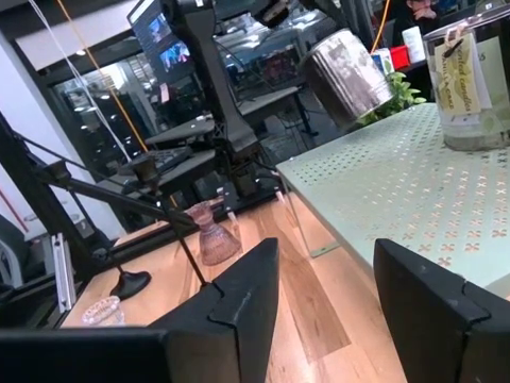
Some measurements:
gripper advance to level with the metal tin @ (343,76): 28.9 centimeters
left or right the metal tin @ (343,76): Right
TCP vertical move in camera frame for the metal tin @ (343,76): Up
